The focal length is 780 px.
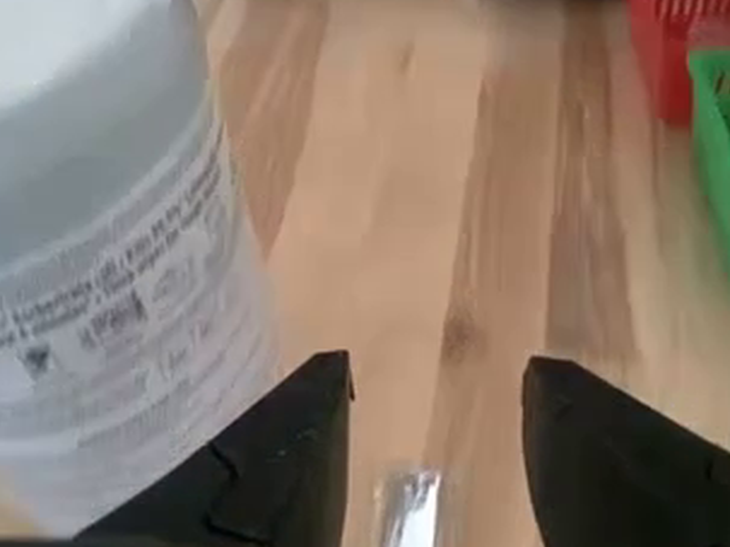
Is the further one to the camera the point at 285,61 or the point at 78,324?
the point at 285,61

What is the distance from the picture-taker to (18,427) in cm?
17.9

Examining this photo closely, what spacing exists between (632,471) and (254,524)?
34 mm

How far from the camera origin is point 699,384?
0.322 m

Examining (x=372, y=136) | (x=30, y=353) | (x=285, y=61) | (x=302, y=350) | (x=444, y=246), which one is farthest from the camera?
(x=285, y=61)

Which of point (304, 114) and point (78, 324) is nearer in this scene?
point (78, 324)

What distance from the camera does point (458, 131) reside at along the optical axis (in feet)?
1.391

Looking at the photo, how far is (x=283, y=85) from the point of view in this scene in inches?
18.05

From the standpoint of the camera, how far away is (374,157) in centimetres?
41.6

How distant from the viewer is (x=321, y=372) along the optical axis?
98 mm

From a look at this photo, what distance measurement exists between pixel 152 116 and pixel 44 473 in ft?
0.334

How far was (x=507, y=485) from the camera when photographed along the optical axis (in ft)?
0.987

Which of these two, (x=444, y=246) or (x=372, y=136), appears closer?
(x=444, y=246)

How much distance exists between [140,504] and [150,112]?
0.334 ft

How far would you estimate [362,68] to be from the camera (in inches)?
18.26

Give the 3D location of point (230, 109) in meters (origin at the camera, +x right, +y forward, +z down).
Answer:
(-0.078, 0.447, -0.095)

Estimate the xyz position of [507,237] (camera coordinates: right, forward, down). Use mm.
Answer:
(68, 376, -18)

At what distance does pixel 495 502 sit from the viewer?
0.975 feet

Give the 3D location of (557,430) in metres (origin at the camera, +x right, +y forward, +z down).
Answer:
(0.022, 0.090, 0.018)

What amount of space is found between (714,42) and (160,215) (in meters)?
0.399

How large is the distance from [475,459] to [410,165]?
166 millimetres

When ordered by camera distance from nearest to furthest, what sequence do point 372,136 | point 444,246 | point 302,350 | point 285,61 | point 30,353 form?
point 30,353
point 302,350
point 444,246
point 372,136
point 285,61

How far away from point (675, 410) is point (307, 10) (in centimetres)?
33.8
